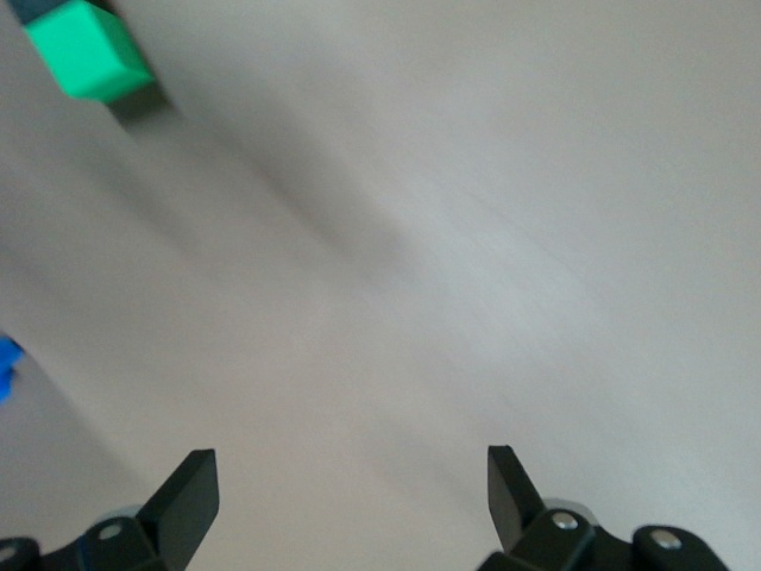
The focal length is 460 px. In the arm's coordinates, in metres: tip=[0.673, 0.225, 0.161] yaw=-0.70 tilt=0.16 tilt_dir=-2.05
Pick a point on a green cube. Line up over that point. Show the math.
Green cube: at (88, 50)
Where the gripper would land: (357, 310)
Gap right in the image ≈ -0.135 m
Gap up in the image ≈ 0.158 m
Image right, in the arm's axes = (cos(yaw), sin(yaw)) = (cos(-0.70), sin(-0.70)) = (0.765, -0.644)
Image up, in the arm's axes = (-sin(yaw), cos(yaw)) = (0.644, 0.765)
Move = gap right × image right + gap up × image up = -0.135 × (0.765, -0.644) + 0.158 × (0.644, 0.765) = (-0.002, 0.208) m
New position = tip + move = (0.673, 0.225) + (-0.002, 0.208) = (0.671, 0.433) m
Length of the move = √((-0.002)² + 0.208²) = 0.208 m
Lined up to begin with (within 0.02 m)? 0.208 ≥ 0.02, so no
